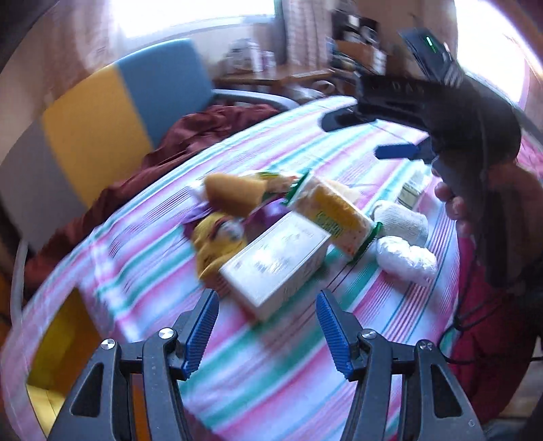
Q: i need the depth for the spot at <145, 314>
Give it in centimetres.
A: 20.8
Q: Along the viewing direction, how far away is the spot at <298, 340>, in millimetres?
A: 181
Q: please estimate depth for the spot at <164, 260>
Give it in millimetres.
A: 252
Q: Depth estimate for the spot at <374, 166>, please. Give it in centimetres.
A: 33.1
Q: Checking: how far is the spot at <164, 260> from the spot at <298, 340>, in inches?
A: 7.6
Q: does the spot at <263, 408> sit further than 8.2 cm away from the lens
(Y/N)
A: Y.
